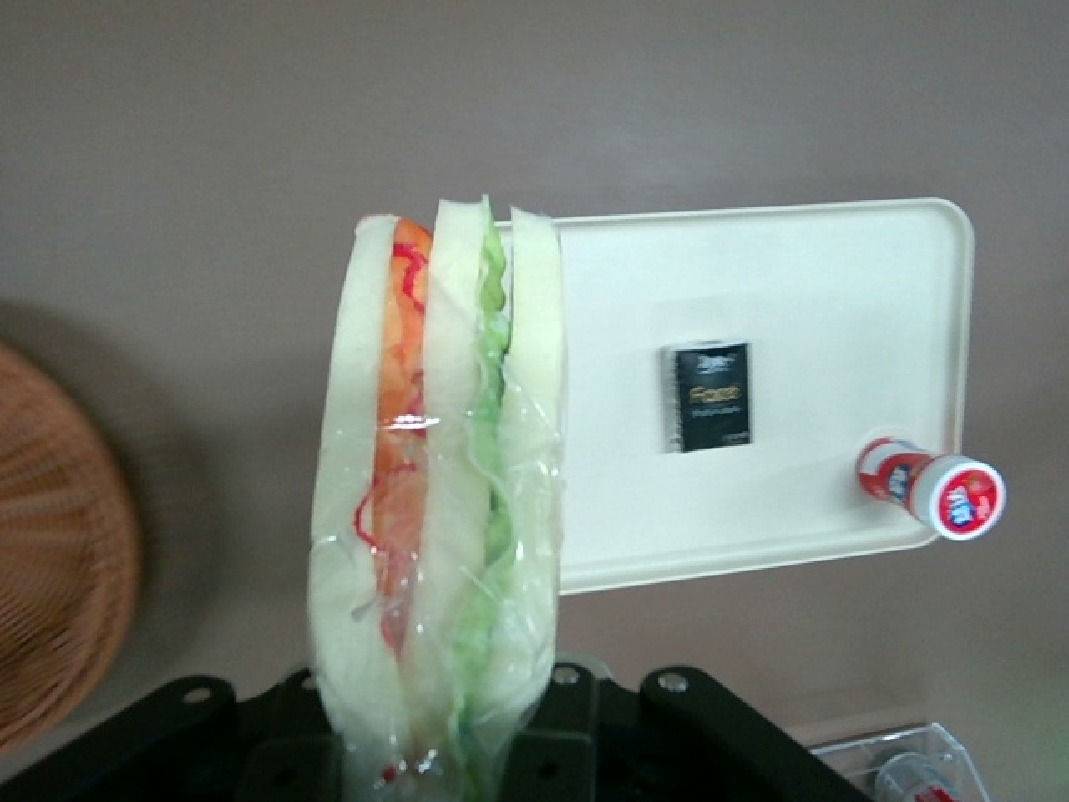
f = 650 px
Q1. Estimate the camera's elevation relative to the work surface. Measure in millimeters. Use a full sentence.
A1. The camera is 446 mm above the work surface.

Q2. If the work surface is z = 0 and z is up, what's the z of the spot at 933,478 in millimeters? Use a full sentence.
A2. Measured up from the work surface, the spot at 933,478 is at 68 mm.

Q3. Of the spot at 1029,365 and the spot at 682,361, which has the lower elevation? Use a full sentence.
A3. Of the spot at 1029,365 and the spot at 682,361, the spot at 1029,365 is lower.

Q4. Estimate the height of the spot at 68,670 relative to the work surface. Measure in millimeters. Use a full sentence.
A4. The spot at 68,670 is 42 mm above the work surface.

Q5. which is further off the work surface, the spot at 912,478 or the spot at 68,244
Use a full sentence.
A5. Of the spot at 912,478 and the spot at 68,244, the spot at 912,478 is higher.

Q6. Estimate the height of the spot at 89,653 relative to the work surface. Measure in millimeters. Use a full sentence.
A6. Measured up from the work surface, the spot at 89,653 is at 46 mm.

